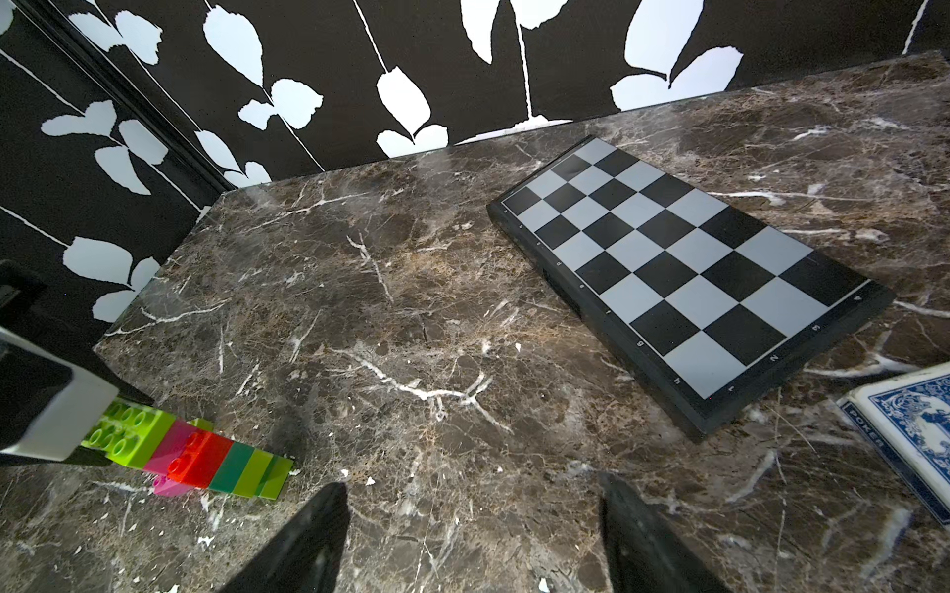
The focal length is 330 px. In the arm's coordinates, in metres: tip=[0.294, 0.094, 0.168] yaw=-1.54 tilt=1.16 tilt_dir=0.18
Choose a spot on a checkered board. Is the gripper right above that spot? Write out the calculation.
Checkered board: at (714, 301)
Where the gripper would land: (551, 547)
Error right in the image ≈ 0.136 m
Error up in the image ≈ 0.130 m
Image right, in the arm's axes = (cos(yaw), sin(yaw)) = (cos(-1.54), sin(-1.54)) = (0.031, -1.000)
Image up, in the arm's axes = (-sin(yaw), cos(yaw)) = (1.000, 0.031)
Move = error right × image right + error up × image up = 0.136 × (0.031, -1.000) + 0.130 × (1.000, 0.031) = (0.134, -0.132) m
Target = tip + move = (0.294, 0.094) + (0.134, -0.132) = (0.428, -0.038) m
Distance to move = √(0.134² + (-0.132)²) = 0.188 m
Lined up (within 0.02 m)? 0.188 ≥ 0.02, so no
